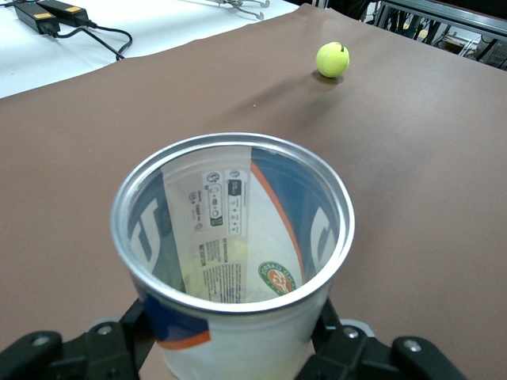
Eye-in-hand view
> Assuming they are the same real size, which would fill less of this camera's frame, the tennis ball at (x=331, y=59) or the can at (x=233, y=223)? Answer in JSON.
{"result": "the tennis ball"}
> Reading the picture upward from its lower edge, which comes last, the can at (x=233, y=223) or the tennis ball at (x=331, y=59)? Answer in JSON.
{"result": "the tennis ball"}
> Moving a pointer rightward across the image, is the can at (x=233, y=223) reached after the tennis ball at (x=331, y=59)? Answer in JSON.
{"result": "no"}
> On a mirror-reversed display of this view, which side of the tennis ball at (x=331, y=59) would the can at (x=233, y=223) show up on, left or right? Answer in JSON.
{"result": "right"}
